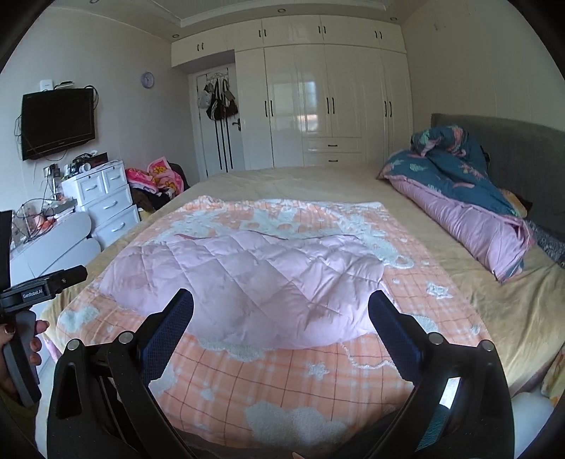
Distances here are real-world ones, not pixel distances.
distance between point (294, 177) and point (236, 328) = 1.4m.
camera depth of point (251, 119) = 2.6m.
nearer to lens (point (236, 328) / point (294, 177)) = Point (236, 328).
